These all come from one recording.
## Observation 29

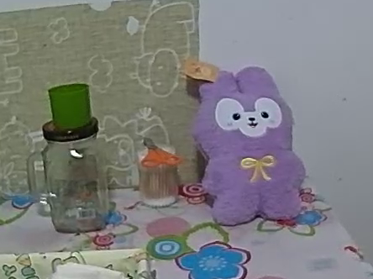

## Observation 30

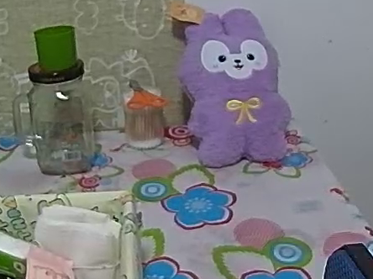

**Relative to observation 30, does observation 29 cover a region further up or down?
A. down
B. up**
B

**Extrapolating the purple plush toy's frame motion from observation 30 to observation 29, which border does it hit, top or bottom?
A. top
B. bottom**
B

